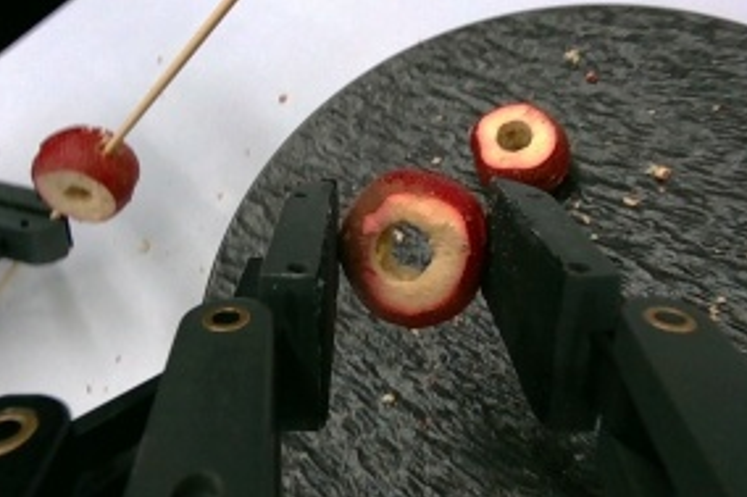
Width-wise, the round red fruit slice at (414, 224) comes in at 2.2 cm.
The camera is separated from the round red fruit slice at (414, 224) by 8.5 cm.
